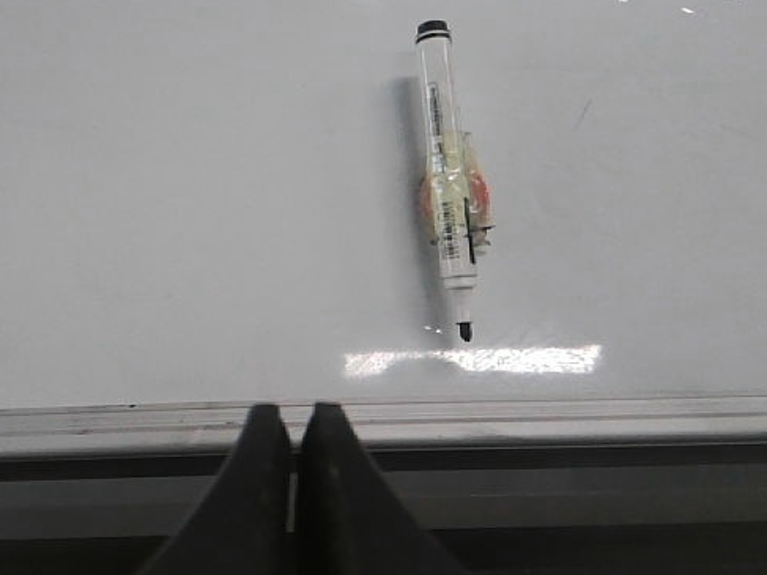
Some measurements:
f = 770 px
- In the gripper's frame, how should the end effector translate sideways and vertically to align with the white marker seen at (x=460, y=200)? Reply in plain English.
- Move the gripper 7.2 centimetres right and 2.6 centimetres down.
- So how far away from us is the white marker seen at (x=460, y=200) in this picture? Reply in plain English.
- Maybe 32.1 centimetres.
